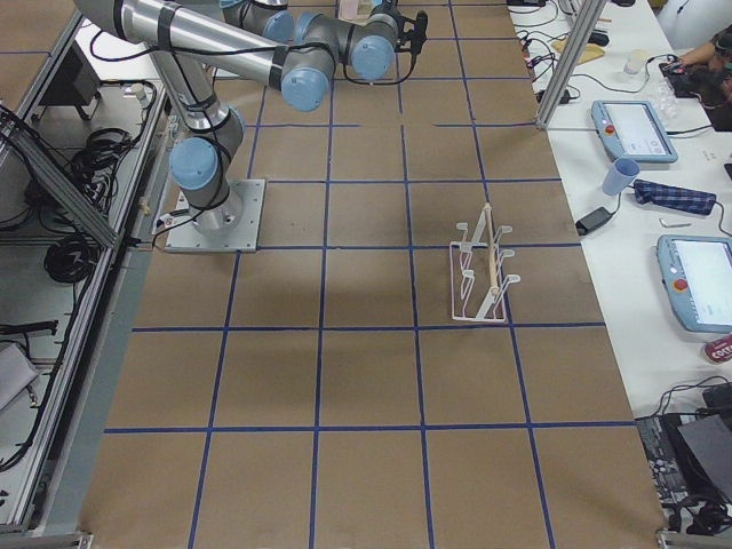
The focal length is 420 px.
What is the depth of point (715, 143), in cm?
146.7
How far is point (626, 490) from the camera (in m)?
0.876
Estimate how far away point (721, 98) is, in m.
1.690
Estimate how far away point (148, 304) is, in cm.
109.5
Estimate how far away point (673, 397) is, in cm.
103.7
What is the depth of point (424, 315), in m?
1.078
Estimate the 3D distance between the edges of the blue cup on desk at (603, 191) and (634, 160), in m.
0.127
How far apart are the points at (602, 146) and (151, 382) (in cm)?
155.5
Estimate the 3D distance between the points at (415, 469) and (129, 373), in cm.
70.1
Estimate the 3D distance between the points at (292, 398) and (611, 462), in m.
0.708
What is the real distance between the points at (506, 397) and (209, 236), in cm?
88.0
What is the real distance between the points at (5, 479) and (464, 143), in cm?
197.2
